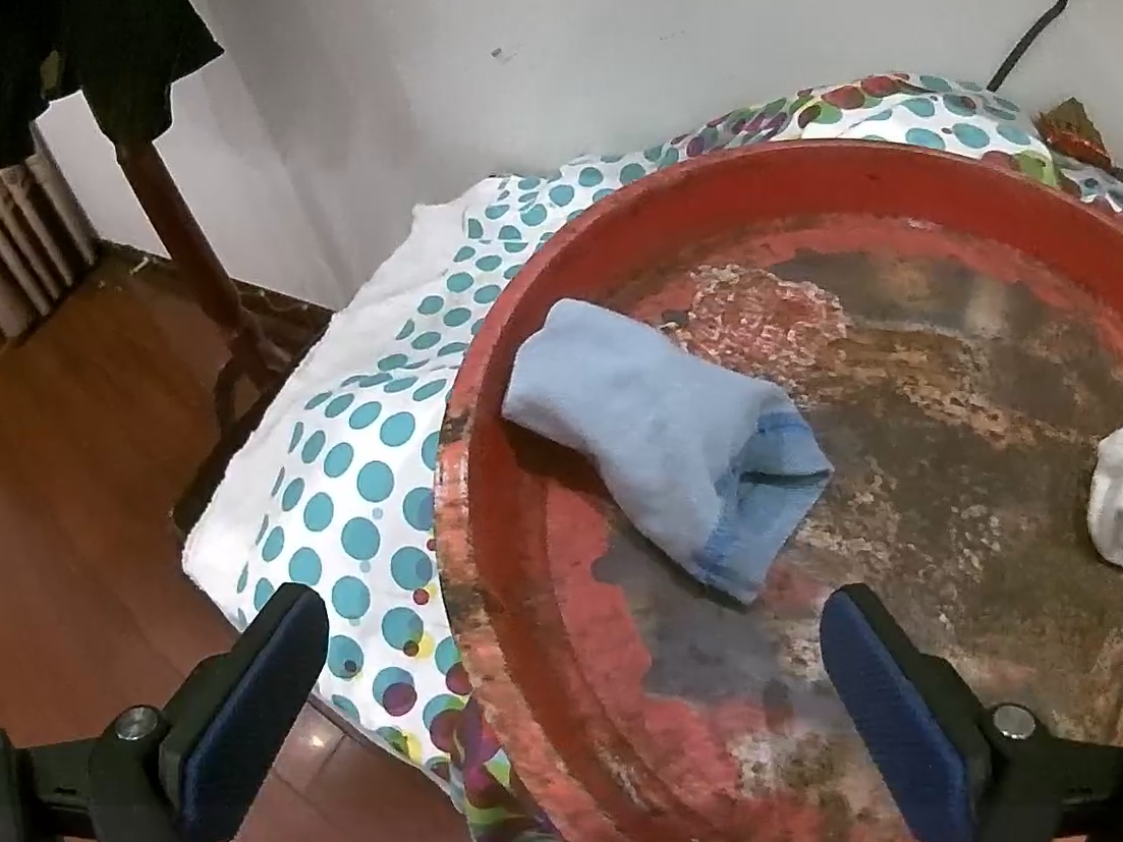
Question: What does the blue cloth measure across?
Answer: Approximately 1.9 in.

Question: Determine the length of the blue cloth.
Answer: Approximately 3.9 in.

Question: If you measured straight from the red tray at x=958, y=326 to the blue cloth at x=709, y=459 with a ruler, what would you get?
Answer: Approximately 5.9 in.

